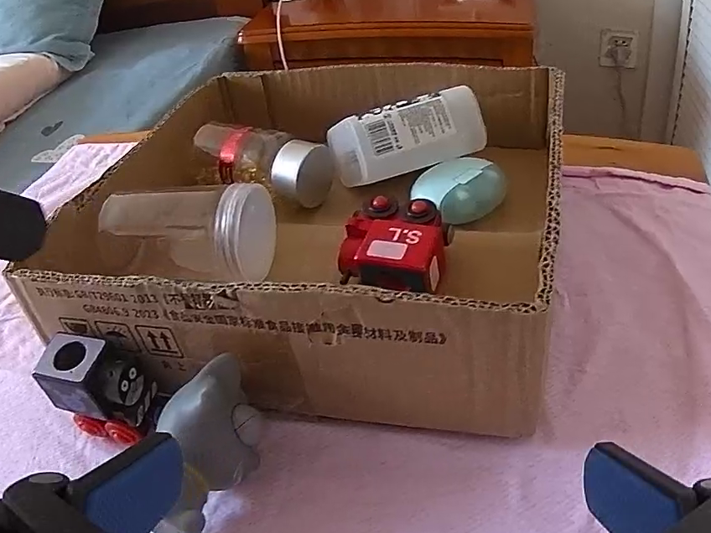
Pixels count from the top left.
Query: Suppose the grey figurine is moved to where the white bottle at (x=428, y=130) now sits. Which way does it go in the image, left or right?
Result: right
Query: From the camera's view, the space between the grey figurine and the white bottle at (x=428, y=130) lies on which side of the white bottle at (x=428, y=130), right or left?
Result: left
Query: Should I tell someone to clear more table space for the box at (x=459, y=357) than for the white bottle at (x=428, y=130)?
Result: yes
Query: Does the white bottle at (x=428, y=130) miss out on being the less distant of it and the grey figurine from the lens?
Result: yes
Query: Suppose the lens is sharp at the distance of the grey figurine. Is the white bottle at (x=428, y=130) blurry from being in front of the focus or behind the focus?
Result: behind the focus
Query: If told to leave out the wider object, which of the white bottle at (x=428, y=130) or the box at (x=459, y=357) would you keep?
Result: the white bottle
